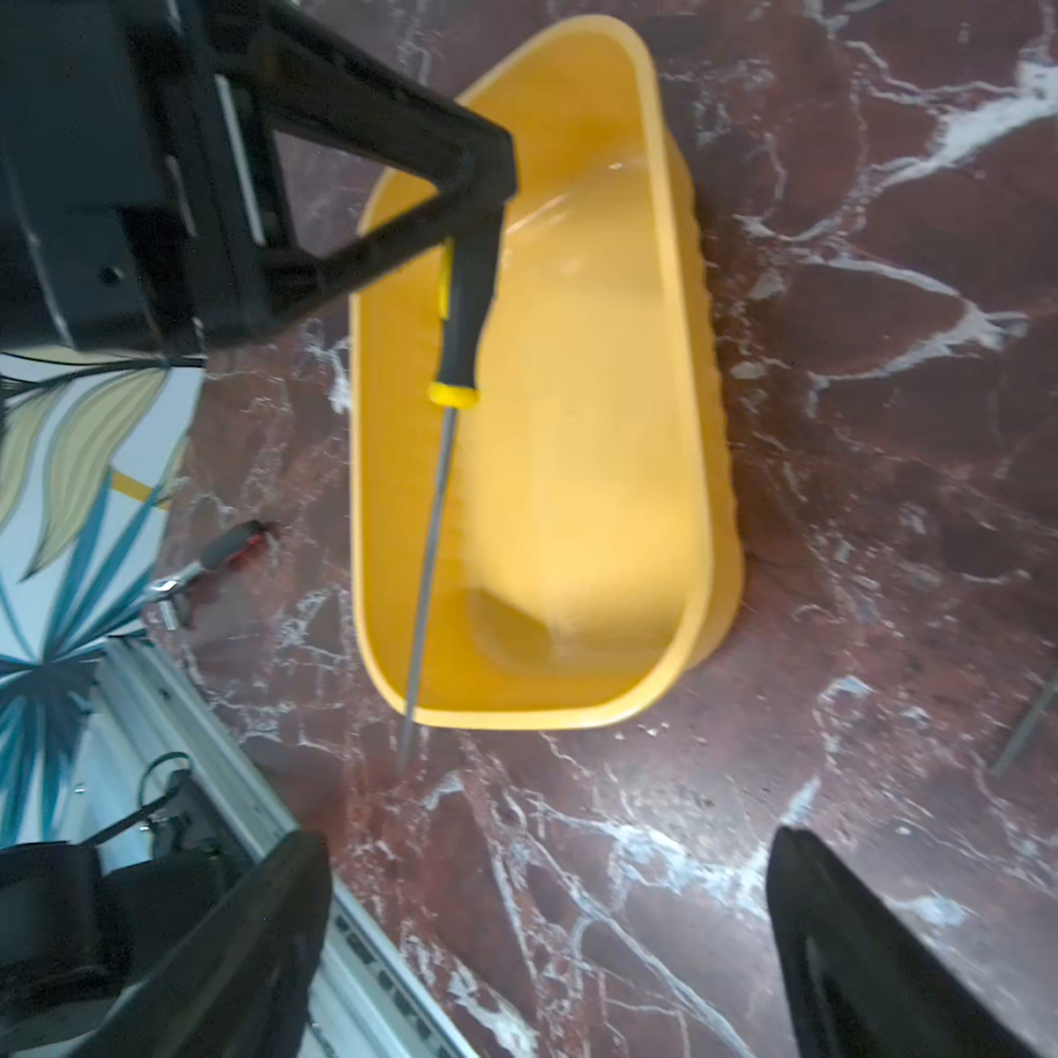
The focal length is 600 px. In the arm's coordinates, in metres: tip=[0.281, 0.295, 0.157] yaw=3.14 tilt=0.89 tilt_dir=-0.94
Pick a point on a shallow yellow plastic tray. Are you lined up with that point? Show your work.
Shallow yellow plastic tray: pixel (591, 548)
Spot straight below the gripper: (790, 752)
Gap right in the picture: about -0.078 m
Gap up in the picture: about 0.075 m
Picture right, in the arm's axes = (cos(yaw), sin(yaw)) = (cos(3.14), sin(3.14)) = (-1.000, 0.002)
Picture up, in the arm's axes = (-sin(yaw), cos(yaw)) = (-0.002, -1.000)
Move = gap right * picture right + gap up * picture up = -0.078 * (-1.000, 0.002) + 0.075 * (-0.002, -1.000) = (0.078, -0.075) m
New position = tip + move = (0.281, 0.295) + (0.078, -0.075) = (0.359, 0.220) m
Length of the move = sqrt(0.078^2 + (-0.075)^2) = 0.108 m
Lined up (within 0.02 m)? 0.108 >= 0.02, so no
